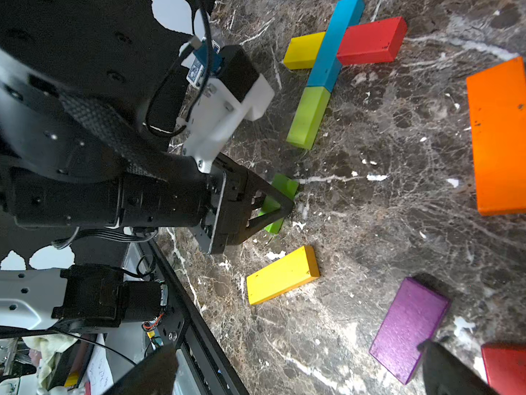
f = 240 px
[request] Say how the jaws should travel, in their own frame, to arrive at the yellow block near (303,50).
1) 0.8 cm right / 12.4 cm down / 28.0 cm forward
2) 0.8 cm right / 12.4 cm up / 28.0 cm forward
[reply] 2
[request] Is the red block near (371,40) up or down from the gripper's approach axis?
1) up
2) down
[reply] 1
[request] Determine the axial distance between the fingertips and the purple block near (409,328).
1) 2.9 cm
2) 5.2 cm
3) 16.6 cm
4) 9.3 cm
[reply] 2
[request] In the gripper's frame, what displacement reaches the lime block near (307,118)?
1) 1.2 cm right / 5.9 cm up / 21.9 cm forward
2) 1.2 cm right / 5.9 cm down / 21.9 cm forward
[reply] 1
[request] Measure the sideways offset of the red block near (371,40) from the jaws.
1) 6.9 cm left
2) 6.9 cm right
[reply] 2
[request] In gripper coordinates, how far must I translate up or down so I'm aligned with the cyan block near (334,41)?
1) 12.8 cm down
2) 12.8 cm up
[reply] 2
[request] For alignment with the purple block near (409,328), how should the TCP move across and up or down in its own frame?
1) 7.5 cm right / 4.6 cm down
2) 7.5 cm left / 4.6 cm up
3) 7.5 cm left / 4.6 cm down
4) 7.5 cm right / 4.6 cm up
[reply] 1
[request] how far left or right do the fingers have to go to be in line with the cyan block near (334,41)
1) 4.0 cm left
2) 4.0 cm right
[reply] 2
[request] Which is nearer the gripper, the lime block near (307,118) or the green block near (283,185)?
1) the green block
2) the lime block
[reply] 1
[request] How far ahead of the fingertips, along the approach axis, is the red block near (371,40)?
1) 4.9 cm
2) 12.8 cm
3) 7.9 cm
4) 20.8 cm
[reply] 4
